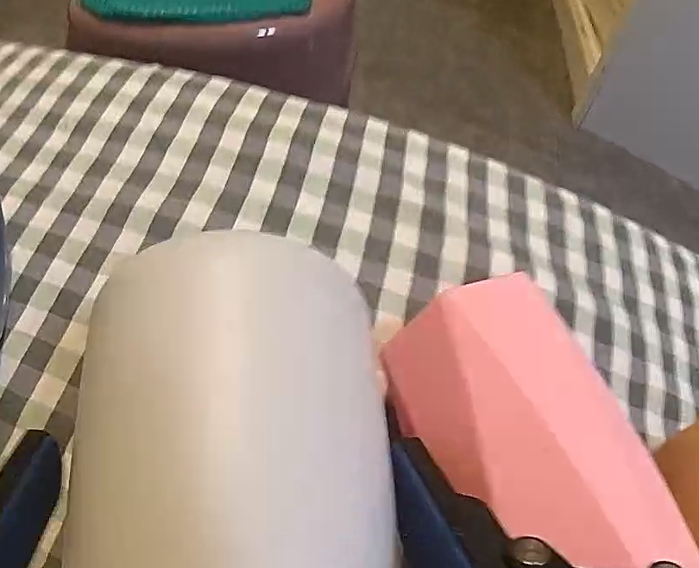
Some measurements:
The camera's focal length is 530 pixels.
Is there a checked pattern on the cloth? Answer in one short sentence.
Yes, the cloth has a checked pattern.
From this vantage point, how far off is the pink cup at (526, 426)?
The pink cup at (526, 426) is at a depth of 10.8 centimetres.
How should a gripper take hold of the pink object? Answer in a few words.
Grip gently on opposite sides.
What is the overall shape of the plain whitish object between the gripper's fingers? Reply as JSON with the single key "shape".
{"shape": "roughly cylindrical"}
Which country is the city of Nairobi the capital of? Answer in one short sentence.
Nairobi is the capital of Kenya.
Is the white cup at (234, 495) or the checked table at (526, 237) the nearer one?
In the comparison between the white cup at (234, 495) and the checked table at (526, 237), the closer to the camera is the white cup.
